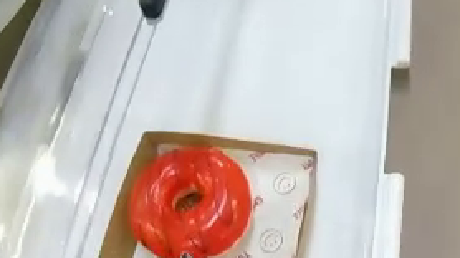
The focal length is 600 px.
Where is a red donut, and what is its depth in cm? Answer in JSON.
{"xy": [189, 200], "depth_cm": 43.7}
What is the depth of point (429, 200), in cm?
44.3
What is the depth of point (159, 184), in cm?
42.8
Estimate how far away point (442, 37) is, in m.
0.53
